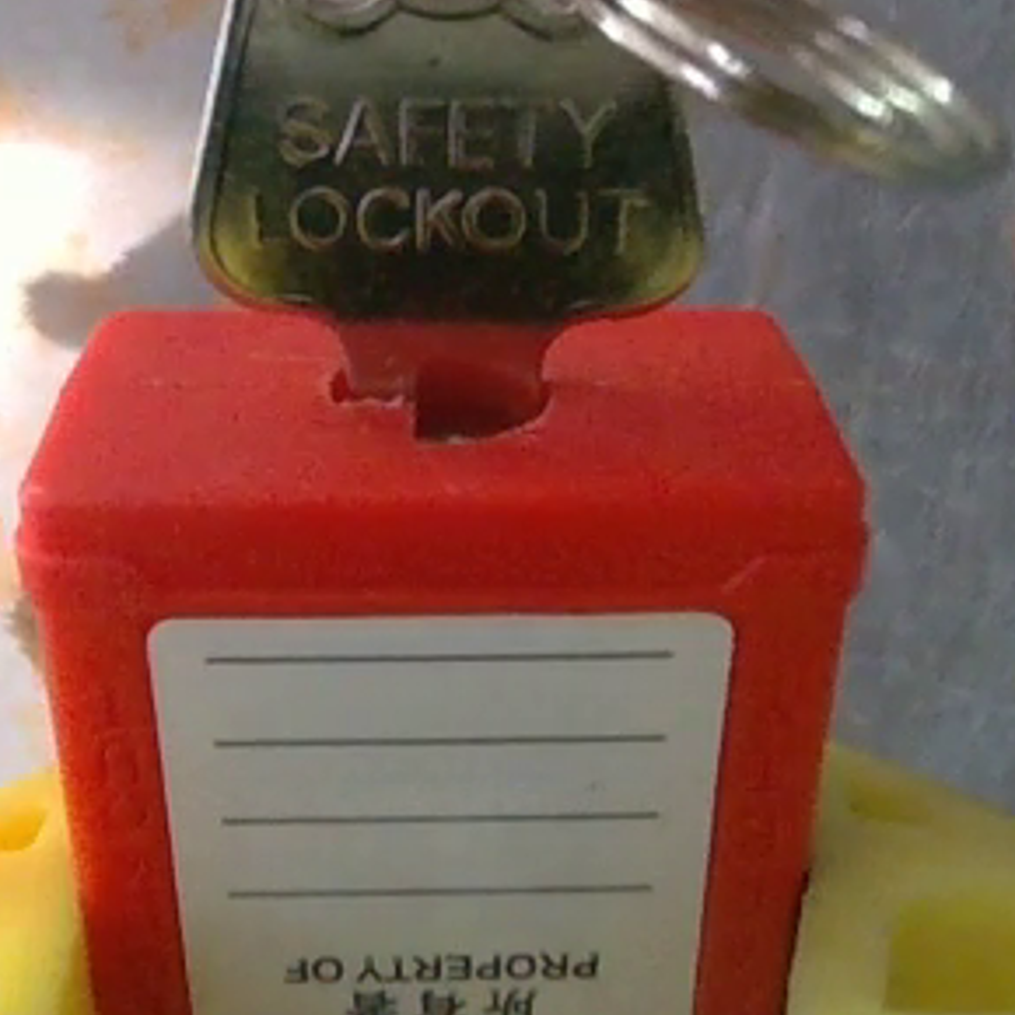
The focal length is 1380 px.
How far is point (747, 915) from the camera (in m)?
0.069
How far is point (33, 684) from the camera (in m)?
0.673
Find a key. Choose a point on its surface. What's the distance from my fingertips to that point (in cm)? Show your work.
Where the fingertips would meet: pixel (452, 824), depth ~ 9.4 cm
Key: pixel (439, 169), depth ~ 6.4 cm
Ahead = object depth - fingertip depth = 6.4 - 9.4 = -3.0 cm
Right of the fingertips ~ -0.1 cm
Down from the fingertips ~ -4.1 cm
Distance = sqrt(ahead**2 + right**2 + down**2) = sqrt((-3.0)**2 + (-0.1)**2 + (-4.1)**2) = 5.1 cm
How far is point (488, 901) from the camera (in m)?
0.068
